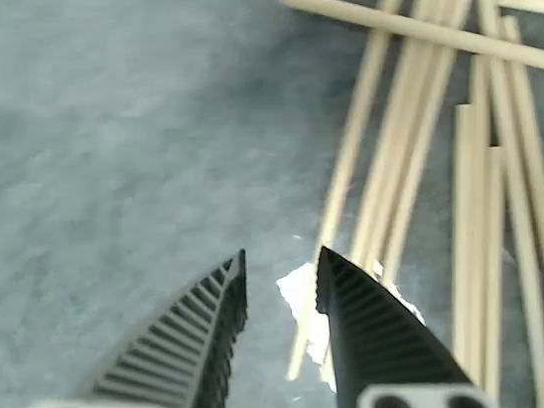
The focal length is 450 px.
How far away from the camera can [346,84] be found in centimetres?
16.7

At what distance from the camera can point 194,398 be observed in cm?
7.9

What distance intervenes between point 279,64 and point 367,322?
0.353 feet

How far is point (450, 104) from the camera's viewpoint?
0.16 meters

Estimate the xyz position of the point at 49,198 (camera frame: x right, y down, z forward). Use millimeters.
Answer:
(-97, -3, 198)

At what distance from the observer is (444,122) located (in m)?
0.17

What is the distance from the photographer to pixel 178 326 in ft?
0.32

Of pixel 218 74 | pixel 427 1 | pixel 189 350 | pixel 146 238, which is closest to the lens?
pixel 189 350

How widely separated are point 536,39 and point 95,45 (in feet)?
0.54

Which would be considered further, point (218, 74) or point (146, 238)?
point (146, 238)

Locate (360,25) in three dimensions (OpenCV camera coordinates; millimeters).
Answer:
(32, -65, 161)

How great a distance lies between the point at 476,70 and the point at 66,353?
0.706ft

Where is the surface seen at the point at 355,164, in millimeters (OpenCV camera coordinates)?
(33, -15, 173)

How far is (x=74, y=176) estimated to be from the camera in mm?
194

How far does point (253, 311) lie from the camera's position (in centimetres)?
19.6

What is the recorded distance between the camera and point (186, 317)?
0.10m

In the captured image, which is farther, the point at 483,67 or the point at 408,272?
the point at 408,272

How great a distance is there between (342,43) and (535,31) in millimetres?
66

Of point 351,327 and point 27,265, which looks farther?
point 27,265

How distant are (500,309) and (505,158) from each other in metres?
0.06

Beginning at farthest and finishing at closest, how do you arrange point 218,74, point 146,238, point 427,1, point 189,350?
point 146,238 > point 218,74 > point 427,1 > point 189,350

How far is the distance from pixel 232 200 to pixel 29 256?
0.10 m

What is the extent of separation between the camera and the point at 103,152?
0.19 meters
